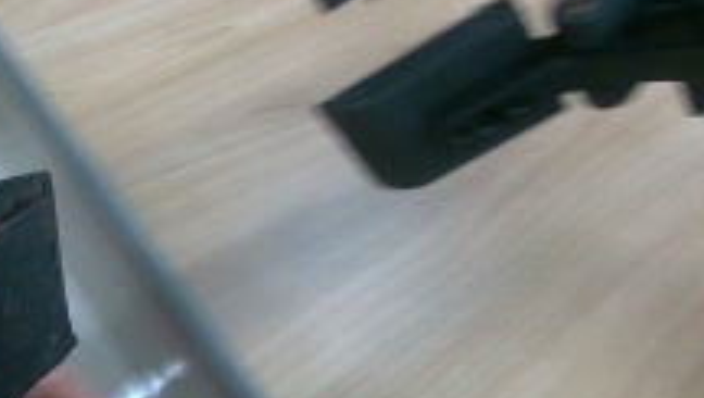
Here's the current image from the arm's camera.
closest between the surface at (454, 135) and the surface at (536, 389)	the surface at (454, 135)
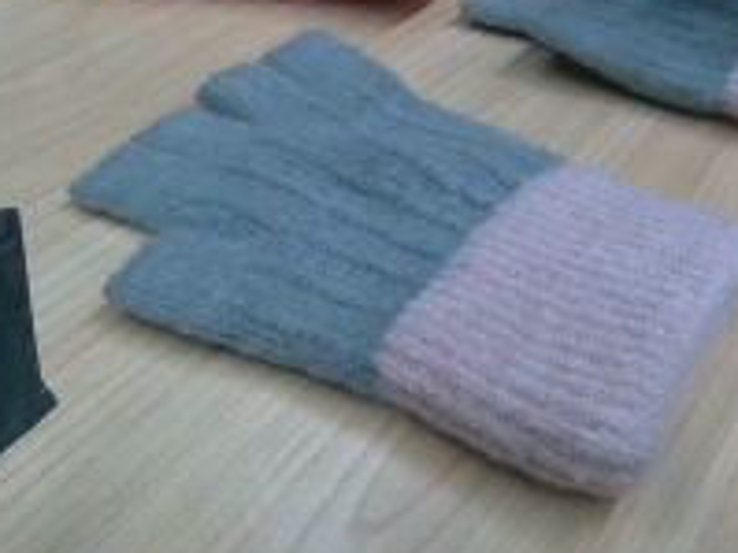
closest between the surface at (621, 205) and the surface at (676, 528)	the surface at (676, 528)
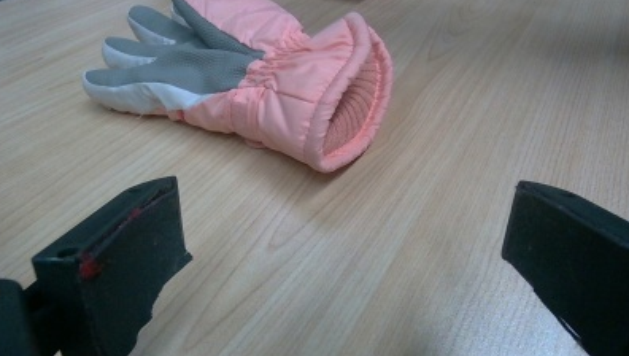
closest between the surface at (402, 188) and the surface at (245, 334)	the surface at (245, 334)
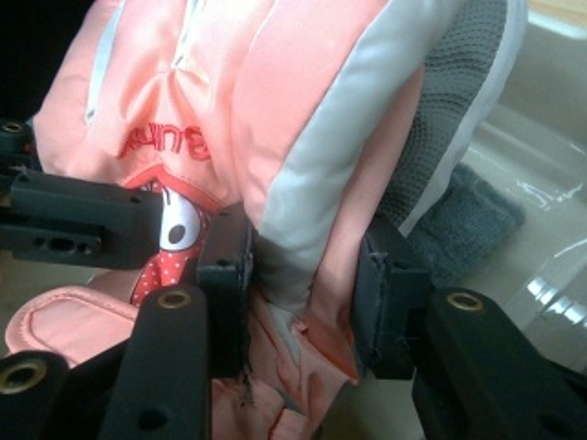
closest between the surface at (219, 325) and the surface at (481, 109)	the surface at (219, 325)
